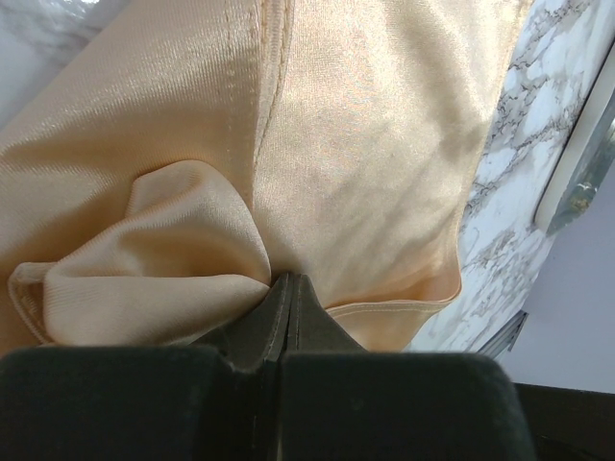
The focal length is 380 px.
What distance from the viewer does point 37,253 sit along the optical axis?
8.4cm

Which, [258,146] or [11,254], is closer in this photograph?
[11,254]

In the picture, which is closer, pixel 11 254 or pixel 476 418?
pixel 476 418

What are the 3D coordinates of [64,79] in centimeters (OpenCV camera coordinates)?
(-4.8, -3.1, 7.3)

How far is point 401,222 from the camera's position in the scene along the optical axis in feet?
0.65

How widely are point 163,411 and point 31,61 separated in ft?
0.24

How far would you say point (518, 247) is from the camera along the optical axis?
1.464 feet

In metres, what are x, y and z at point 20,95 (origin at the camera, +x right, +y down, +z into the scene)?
(-0.055, -0.026, 0.070)

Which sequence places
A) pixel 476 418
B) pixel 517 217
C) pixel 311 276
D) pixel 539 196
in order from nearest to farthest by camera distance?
1. pixel 476 418
2. pixel 311 276
3. pixel 517 217
4. pixel 539 196

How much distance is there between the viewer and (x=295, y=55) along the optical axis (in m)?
0.11

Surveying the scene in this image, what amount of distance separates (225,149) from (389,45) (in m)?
0.08

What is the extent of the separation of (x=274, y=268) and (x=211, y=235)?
4.0cm

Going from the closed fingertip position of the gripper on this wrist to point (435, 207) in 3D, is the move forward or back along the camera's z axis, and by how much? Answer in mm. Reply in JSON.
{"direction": "forward", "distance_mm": 69}

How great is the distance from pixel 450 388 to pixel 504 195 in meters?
0.33

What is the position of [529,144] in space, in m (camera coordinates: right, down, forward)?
(0.184, -0.076, 0.312)

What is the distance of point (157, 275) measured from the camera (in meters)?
0.10

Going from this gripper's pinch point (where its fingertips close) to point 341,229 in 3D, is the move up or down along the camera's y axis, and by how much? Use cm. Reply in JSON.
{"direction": "up", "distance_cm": 2.1}

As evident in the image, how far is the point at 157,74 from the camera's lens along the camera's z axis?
8.4 centimetres

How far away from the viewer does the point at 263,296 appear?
0.12 metres

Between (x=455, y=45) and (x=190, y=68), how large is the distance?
0.414 ft

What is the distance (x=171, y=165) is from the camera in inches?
3.87

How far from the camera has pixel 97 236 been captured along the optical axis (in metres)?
0.09

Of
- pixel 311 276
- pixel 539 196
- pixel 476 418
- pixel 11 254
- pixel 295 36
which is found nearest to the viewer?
pixel 476 418

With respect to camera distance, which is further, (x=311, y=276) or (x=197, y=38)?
(x=311, y=276)

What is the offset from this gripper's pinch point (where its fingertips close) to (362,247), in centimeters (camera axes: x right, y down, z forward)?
(3.2, -1.3, 3.2)

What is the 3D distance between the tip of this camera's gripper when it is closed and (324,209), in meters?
0.03

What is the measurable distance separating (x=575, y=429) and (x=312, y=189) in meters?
0.11
